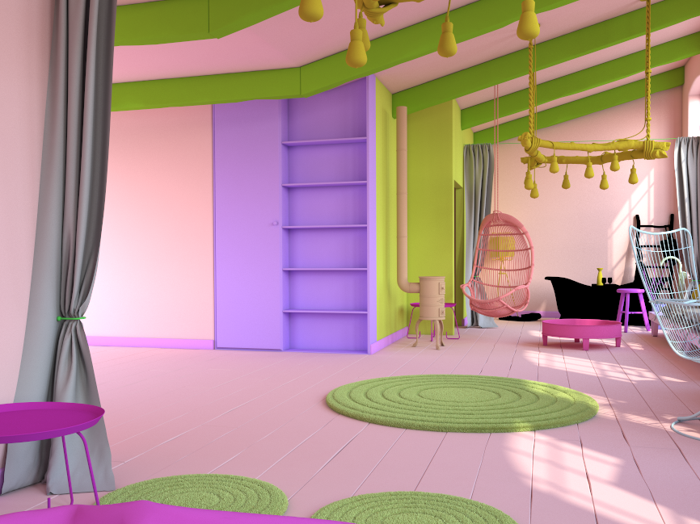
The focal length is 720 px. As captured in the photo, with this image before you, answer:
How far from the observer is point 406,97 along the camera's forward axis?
8.85 meters

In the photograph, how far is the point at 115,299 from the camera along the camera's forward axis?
8541mm

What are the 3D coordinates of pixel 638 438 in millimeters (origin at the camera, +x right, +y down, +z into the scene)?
(1640, 1009, 4124)

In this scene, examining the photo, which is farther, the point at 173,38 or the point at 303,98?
the point at 303,98

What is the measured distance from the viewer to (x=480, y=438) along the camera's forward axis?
413 centimetres

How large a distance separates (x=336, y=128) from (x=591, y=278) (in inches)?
248

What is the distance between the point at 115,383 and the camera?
5.94m

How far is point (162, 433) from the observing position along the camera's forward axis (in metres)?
4.23

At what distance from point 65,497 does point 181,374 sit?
3374 mm

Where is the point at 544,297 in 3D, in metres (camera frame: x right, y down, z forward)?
(3.37, 0.62, 12.53)

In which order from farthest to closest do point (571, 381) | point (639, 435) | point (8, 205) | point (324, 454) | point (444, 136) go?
point (444, 136), point (571, 381), point (639, 435), point (324, 454), point (8, 205)

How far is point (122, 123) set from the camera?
335 inches

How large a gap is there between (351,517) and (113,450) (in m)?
1.67

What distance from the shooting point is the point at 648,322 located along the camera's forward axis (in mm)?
10180

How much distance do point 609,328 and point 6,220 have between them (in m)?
6.66

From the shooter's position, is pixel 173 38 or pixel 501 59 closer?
pixel 173 38

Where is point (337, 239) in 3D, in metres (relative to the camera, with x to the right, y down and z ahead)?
(-0.14, -0.25, 8.06)

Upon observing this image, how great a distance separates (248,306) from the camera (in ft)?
26.5

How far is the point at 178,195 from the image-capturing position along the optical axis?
27.3 feet

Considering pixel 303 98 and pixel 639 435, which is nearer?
pixel 639 435

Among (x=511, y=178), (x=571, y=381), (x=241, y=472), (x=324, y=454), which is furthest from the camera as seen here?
(x=511, y=178)

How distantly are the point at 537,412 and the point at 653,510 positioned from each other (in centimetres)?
164

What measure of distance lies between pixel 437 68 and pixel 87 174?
5.76 m
